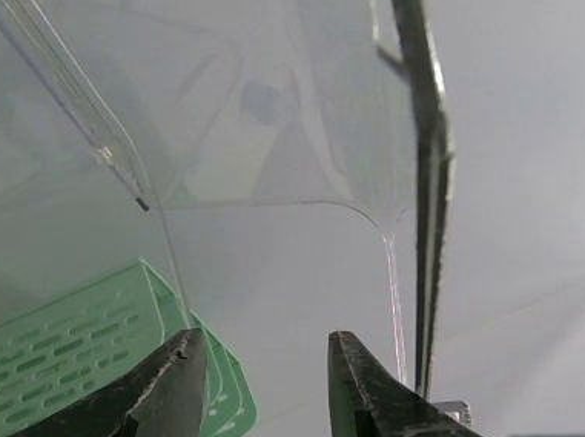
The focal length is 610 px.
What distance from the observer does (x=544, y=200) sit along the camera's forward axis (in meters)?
0.830

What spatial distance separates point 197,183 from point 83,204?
105 mm

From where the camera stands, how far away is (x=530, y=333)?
103.8 cm

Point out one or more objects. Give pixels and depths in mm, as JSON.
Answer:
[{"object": "green file rack", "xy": [23, 368], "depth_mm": 462}]

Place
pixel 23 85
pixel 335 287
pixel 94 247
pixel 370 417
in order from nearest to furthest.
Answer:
pixel 370 417 < pixel 23 85 < pixel 94 247 < pixel 335 287

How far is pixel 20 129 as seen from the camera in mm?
470

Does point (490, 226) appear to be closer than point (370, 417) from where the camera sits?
No

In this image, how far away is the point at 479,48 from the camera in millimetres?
589

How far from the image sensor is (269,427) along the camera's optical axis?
41.07 inches

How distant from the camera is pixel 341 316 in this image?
2.858 ft

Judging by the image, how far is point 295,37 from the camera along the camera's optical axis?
0.485 meters

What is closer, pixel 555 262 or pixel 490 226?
pixel 490 226

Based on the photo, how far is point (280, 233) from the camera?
678mm

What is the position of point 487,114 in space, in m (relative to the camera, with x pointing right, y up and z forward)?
(0.210, 0.111, 0.662)

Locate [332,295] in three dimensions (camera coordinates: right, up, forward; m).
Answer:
(0.054, -0.105, 0.818)

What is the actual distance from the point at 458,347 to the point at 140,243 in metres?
0.658

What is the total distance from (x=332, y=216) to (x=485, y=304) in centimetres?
45.6

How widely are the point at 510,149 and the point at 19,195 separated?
53.6 centimetres
